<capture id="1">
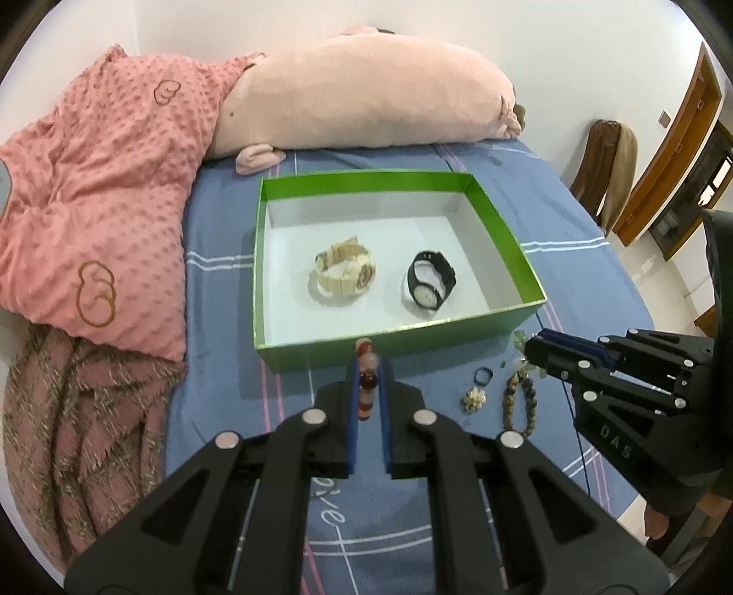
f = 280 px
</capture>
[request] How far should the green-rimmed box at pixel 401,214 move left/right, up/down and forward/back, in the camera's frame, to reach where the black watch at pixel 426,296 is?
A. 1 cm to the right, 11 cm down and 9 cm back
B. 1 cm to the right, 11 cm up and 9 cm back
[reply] A. 1 cm to the right, 11 cm down and 9 cm back
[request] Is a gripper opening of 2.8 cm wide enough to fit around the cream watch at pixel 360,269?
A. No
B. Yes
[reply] A. No
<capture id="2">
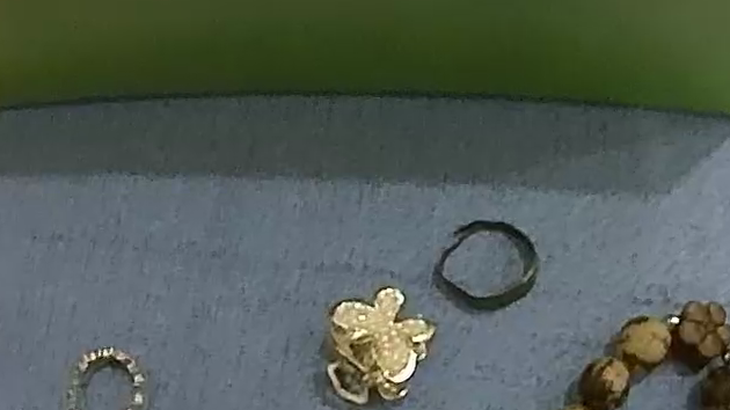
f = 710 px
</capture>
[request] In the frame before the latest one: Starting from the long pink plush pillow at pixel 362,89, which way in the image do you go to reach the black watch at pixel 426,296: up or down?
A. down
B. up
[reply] A. down
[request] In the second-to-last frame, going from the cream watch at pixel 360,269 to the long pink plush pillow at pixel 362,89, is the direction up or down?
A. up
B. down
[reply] A. up
